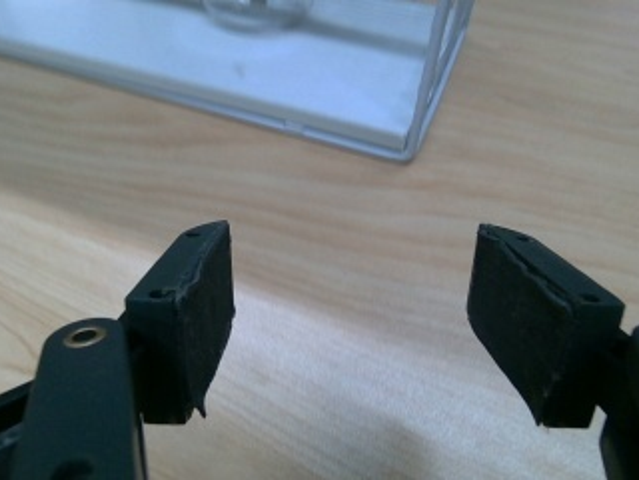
Find the depth of the point at column 328, row 219. Answer: ~182 millimeters.
Is the point at column 442, row 209 nearer to the camera than the point at column 466, row 65, or the other way round? Answer: The point at column 442, row 209.
From where this photo was taken, how far away is the point at column 156, row 313? Answer: ~70 millimeters.
Give me the depth of the point at column 14, row 159. Answer: ~204 millimeters.
How distant is the point at column 362, row 423 from the point at column 14, row 159? Answer: ~198 millimeters.
If I'm looking through this camera, how far away is the point at column 362, row 423? Answer: ~128 millimeters.
distance camera the point at column 330, row 67 Answer: ~232 millimeters.
